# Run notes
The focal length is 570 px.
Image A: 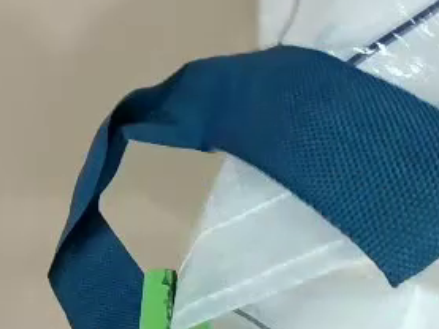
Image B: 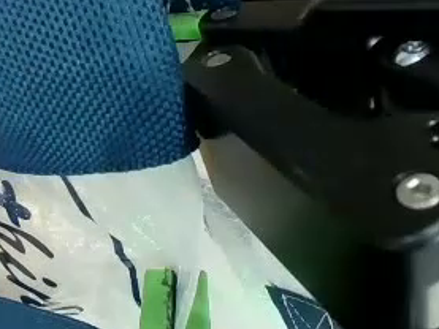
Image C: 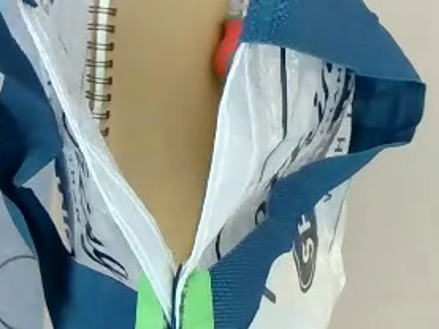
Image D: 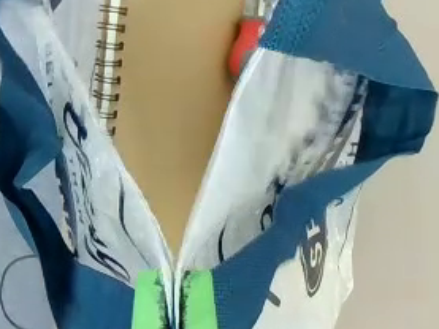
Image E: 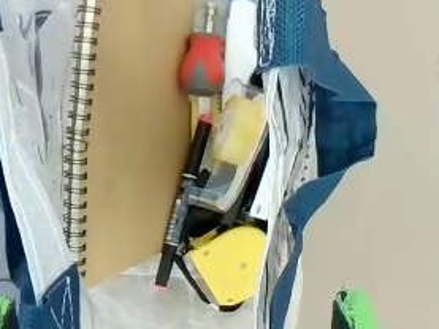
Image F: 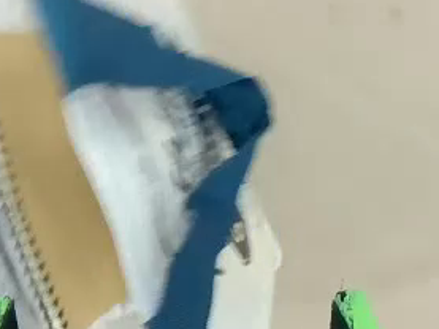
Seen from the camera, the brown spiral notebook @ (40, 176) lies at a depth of 36.9 centimetres.
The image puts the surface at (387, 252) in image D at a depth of 42.1 centimetres.
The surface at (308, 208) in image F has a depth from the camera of 48.7 centimetres.
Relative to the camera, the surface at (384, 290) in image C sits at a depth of 43.3 centimetres.
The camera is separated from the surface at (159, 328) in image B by 12.1 centimetres.
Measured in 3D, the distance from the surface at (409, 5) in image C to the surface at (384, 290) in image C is 21.7 centimetres.
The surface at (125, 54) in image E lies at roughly 33.8 centimetres from the camera.
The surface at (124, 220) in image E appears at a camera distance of 37.0 centimetres.
